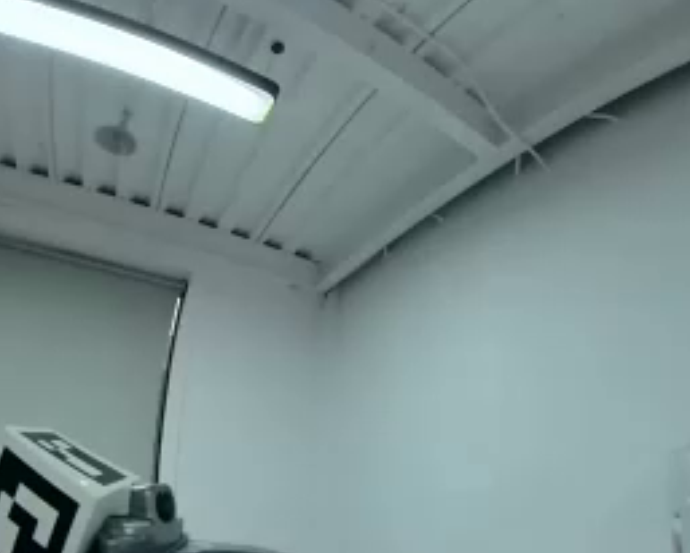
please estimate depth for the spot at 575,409 Somewhere near 47 in.
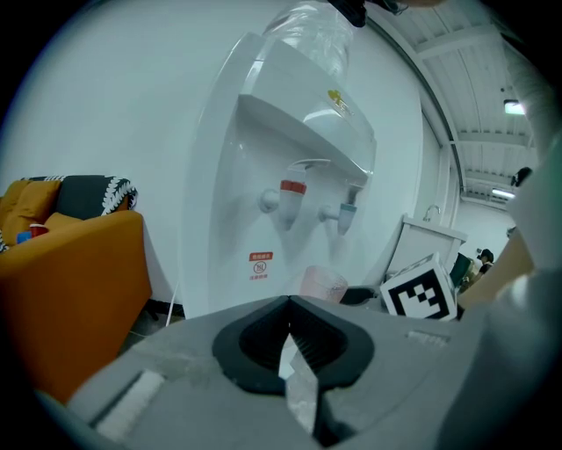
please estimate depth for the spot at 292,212 Somewhere near 5 in.
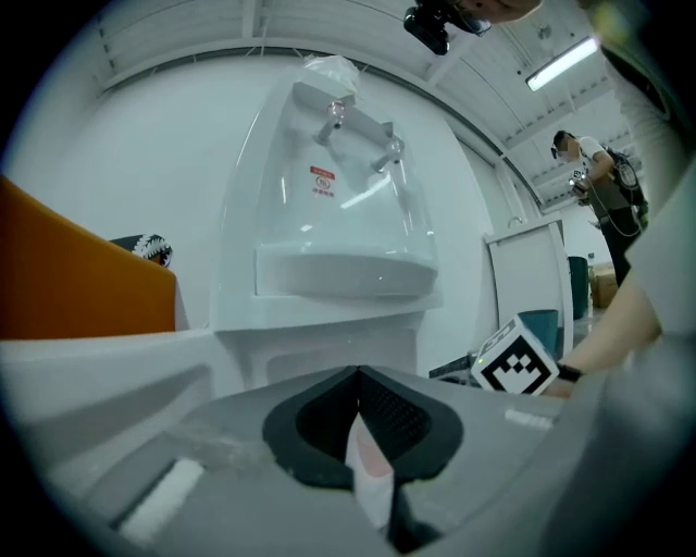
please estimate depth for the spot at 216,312 Somewhere near 3 in.
